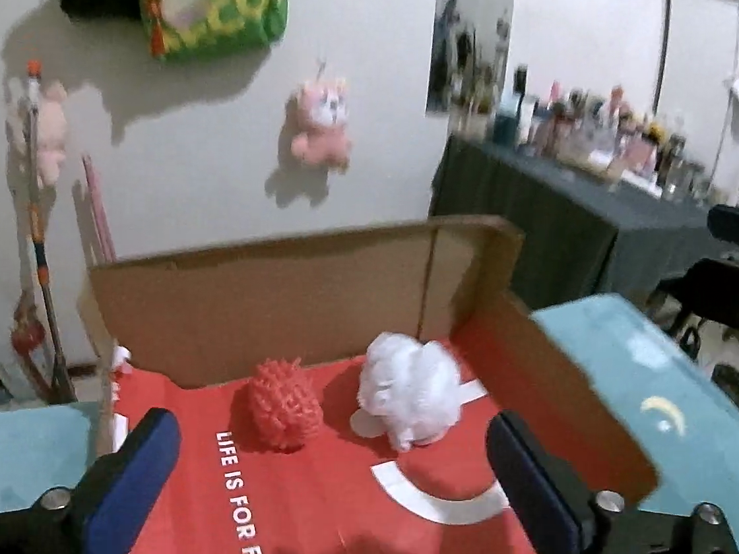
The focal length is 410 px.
width (the red puff): 4.7 centimetres
